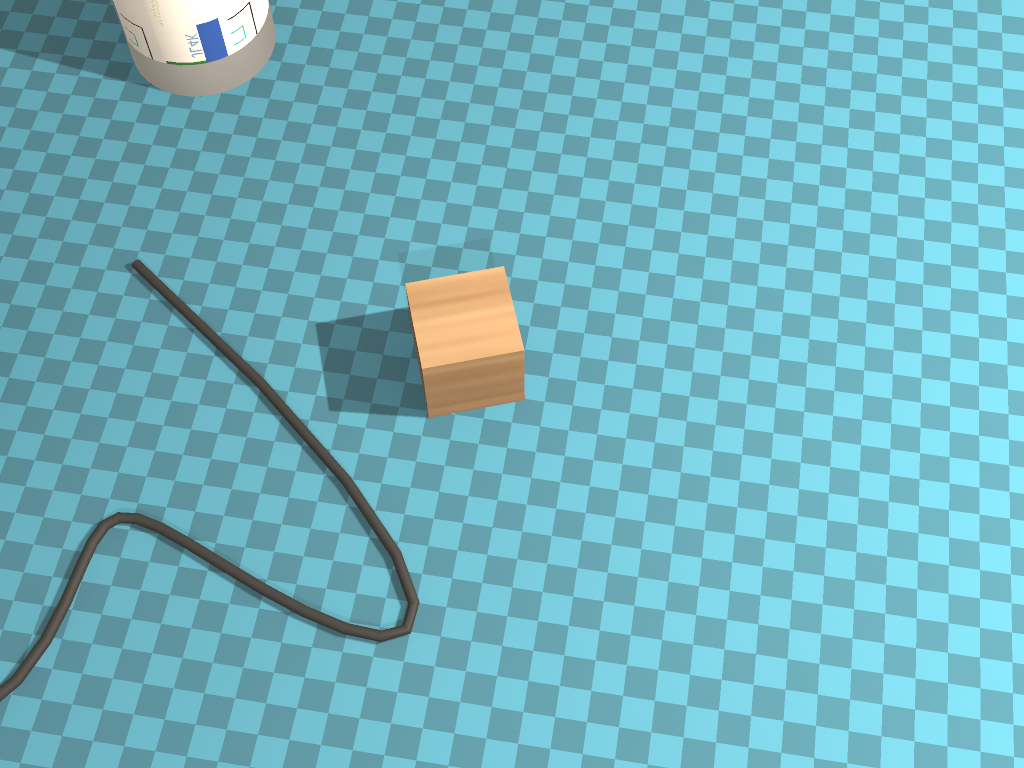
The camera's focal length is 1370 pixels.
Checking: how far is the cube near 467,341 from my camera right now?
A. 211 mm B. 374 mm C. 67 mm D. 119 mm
B

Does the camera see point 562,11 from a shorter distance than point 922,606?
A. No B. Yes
A

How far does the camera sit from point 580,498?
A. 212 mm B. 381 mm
B

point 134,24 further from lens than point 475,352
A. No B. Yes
B

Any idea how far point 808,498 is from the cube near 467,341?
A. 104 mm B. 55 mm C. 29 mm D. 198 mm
A

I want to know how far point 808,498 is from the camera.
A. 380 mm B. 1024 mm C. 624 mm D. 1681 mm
A

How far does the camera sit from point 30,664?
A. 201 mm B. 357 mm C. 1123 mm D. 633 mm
B

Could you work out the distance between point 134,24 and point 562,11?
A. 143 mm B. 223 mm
A

